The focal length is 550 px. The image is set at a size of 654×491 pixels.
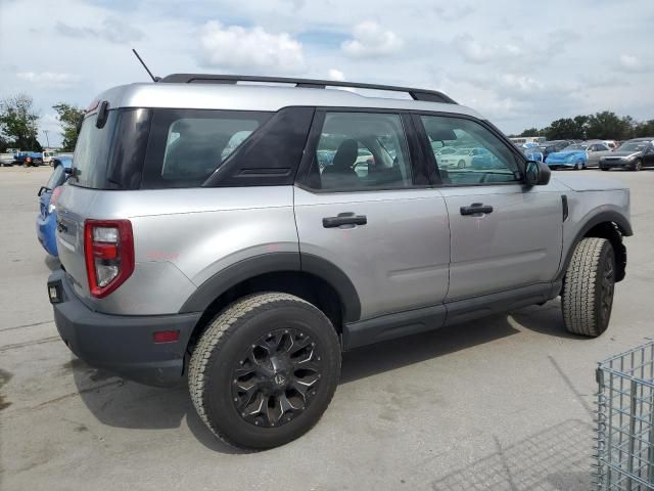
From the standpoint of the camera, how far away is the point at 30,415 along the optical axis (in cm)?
338

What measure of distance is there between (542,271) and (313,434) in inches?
85.3

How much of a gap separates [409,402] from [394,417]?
22cm

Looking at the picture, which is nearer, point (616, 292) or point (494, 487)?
point (494, 487)

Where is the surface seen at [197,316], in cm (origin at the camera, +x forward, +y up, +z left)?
(271, -35, 64)

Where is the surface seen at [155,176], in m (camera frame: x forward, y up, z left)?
(2.69, 0.34, 0.84)

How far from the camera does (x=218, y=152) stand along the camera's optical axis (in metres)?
2.88

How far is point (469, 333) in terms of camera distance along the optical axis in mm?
4691

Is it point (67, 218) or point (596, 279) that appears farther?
point (596, 279)

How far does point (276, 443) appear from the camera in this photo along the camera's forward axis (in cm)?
294

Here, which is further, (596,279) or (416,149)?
(596,279)

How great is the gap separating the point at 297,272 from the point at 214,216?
0.61 metres

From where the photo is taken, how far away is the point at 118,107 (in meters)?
2.75

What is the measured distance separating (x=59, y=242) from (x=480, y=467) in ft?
8.88

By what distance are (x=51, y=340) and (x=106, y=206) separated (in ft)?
8.70

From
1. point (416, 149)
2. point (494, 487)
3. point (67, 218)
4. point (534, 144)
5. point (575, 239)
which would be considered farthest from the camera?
point (534, 144)

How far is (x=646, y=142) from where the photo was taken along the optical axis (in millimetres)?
26203

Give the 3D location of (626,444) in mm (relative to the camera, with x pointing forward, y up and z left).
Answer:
(2158, -780, -1178)

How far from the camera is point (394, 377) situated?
3.84 metres

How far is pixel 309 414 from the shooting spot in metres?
3.03

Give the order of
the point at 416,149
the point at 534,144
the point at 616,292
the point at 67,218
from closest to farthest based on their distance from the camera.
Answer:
the point at 67,218, the point at 416,149, the point at 616,292, the point at 534,144

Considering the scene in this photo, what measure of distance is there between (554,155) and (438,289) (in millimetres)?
26835

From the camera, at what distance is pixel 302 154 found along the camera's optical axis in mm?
3105
